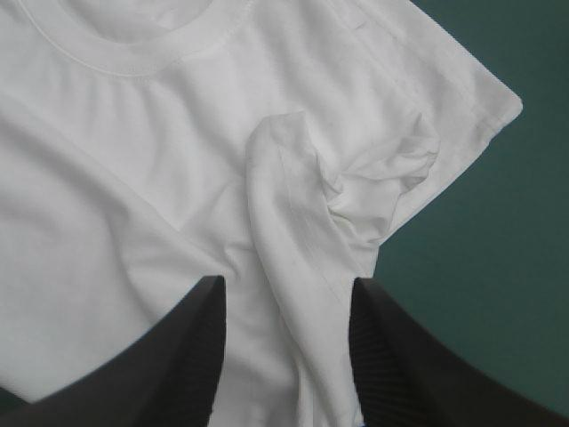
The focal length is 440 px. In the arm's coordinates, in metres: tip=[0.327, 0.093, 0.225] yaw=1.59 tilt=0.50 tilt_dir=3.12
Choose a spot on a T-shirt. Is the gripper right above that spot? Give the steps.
T-shirt: pixel (250, 141)
Where the gripper would land: (279, 281)
Offset right in the picture ≈ -0.019 m
Offset up in the picture ≈ 0.082 m
Picture right, in the arm's axes = (cos(yaw), sin(yaw)) = (cos(1.59), sin(1.59)) = (-0.019, 1.000)
Picture up, in the arm's axes = (-sin(yaw), cos(yaw)) = (-1.000, -0.019)
Move = offset right · picture right + offset up · picture up = -0.019 · (-0.019, 1.000) + 0.082 · (-1.000, -0.019) = (-0.082, -0.021) m
Target = tip + move = (0.327, 0.093) + (-0.082, -0.021) = (0.245, 0.072) m
Length of the move = √((-0.082)² + (-0.021)²) = 0.085 m
Lined up (within 0.02 m)? 0.085 ≥ 0.02, so no
